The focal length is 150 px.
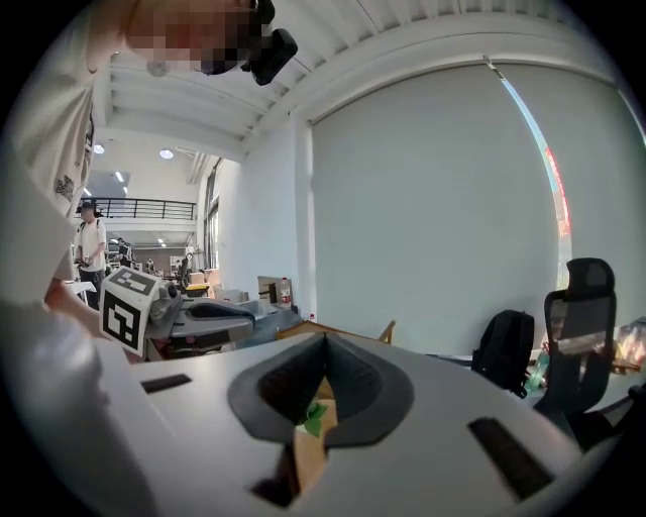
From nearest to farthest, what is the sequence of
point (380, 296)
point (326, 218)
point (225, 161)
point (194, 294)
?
1. point (380, 296)
2. point (326, 218)
3. point (194, 294)
4. point (225, 161)

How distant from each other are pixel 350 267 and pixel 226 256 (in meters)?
2.231

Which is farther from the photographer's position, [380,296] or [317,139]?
[317,139]

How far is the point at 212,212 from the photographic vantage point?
4.101 m

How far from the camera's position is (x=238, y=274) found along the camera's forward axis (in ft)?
6.611

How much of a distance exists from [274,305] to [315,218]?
83.8cm

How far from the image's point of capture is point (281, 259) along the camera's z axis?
1354 mm

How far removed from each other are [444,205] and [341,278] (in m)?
0.878

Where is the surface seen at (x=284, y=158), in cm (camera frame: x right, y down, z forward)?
(-40.4, -98.8, 131.8)

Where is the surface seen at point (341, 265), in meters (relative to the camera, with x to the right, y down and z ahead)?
(0.131, 0.054, 1.199)

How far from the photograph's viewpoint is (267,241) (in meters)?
1.487

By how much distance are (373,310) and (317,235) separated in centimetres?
77.2

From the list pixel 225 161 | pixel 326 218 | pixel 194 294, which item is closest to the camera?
pixel 326 218

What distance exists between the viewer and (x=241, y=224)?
6.272ft

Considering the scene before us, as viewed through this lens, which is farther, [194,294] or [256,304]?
[194,294]

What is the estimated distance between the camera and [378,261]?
3.348 feet

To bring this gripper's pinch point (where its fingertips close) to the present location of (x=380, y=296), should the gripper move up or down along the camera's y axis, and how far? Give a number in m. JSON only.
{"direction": "down", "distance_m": 0.215}

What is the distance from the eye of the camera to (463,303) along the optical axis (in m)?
0.697

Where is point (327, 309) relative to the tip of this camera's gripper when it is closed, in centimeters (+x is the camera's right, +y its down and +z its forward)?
(2.8, 39.8, 119.3)

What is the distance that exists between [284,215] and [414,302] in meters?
1.232

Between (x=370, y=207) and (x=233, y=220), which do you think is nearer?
(x=370, y=207)

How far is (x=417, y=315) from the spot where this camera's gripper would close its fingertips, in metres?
1.023

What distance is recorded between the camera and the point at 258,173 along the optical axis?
162.5 cm

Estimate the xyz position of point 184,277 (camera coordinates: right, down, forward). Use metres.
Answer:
(-2.864, 0.385, 2.436)

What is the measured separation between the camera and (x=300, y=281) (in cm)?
122.0

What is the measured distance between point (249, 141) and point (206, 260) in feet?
14.553

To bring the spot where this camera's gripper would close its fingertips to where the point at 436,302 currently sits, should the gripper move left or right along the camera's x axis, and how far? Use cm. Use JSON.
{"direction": "right", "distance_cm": 69.2}
